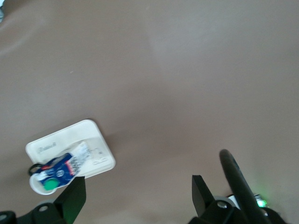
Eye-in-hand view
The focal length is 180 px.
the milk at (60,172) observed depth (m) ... 0.52
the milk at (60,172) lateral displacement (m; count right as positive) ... -0.25
